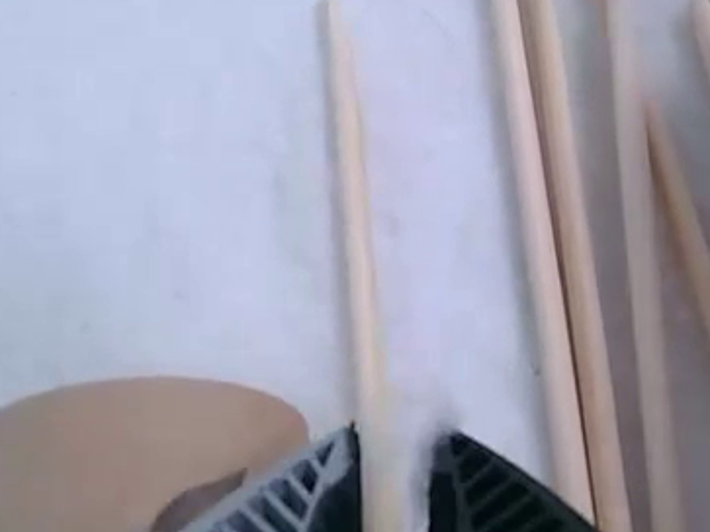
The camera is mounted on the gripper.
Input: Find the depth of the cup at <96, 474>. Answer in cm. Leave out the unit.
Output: 12.2
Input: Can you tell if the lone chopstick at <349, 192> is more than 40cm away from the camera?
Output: No.
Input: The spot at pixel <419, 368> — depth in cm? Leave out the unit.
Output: 16.6
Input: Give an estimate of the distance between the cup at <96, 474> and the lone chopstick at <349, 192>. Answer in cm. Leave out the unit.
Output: 8.1
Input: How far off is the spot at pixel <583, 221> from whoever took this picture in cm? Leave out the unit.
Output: 16.7
